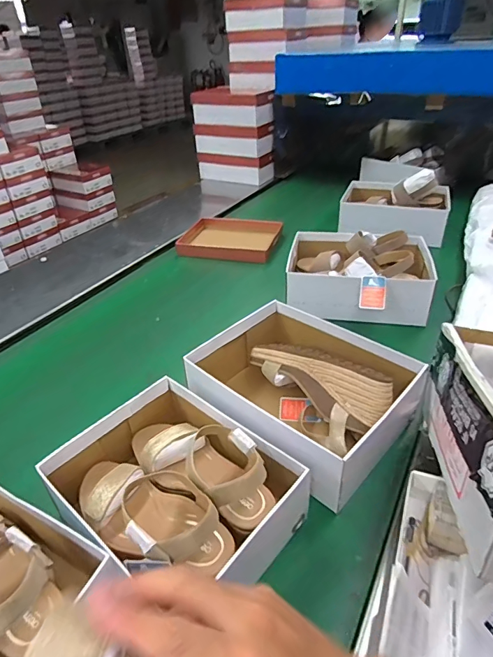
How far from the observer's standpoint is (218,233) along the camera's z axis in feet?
4.362

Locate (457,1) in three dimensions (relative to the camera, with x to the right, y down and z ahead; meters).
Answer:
(0.912, -1.414, 1.815)

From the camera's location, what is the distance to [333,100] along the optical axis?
1673 millimetres

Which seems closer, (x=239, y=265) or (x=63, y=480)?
(x=63, y=480)

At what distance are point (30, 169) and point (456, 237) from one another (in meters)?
2.202

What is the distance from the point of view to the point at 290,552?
0.533 meters

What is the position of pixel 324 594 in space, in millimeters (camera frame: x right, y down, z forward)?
(91, 310, 503)

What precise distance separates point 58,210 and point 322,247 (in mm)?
2102

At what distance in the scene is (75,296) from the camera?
1.076 m

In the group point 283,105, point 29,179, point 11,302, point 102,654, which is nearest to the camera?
point 102,654

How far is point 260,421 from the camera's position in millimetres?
581

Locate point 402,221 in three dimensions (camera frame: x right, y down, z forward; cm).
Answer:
(44.9, -30.9, 121.7)

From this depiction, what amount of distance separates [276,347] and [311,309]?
8.02 inches

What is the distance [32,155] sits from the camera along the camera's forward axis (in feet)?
7.596

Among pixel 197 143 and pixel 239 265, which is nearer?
pixel 239 265

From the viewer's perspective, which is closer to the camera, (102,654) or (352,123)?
(102,654)

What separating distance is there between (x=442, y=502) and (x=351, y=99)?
1.486 meters

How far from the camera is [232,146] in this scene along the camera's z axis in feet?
5.698

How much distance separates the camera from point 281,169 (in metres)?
1.821

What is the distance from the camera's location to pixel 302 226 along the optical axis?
4.983 feet

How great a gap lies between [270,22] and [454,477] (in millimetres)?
1831

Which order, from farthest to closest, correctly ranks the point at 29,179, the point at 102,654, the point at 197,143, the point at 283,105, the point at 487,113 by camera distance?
1. the point at 29,179
2. the point at 197,143
3. the point at 283,105
4. the point at 487,113
5. the point at 102,654

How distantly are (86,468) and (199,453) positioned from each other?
0.151m
